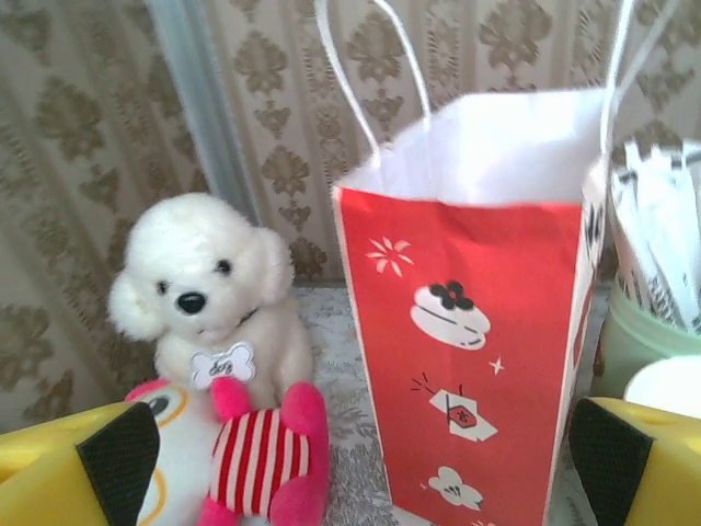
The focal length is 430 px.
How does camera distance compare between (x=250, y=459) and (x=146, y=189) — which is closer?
(x=250, y=459)

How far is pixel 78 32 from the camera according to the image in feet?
1.24

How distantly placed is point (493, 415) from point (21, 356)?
0.36 metres

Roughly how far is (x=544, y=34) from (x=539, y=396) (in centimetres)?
37.7

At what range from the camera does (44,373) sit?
1.159 feet

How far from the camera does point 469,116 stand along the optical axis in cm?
34.1

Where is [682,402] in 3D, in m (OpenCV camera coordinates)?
(0.174, 0.074, 0.223)

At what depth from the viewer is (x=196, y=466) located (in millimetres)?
311

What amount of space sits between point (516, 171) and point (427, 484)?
24.9cm

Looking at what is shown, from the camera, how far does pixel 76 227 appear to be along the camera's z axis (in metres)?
0.38

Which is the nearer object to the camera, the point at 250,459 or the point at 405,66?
the point at 250,459

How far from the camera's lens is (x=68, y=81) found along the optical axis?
0.37m

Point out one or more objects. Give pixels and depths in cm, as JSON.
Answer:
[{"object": "red bag", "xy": [471, 362], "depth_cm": 21.7}]

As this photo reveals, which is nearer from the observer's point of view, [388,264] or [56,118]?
[388,264]

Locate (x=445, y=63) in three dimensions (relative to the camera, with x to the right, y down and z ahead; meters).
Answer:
(0.098, -0.216, 0.457)

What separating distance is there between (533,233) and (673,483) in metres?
0.11

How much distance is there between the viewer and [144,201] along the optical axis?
45.7cm

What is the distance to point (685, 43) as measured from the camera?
39.8cm
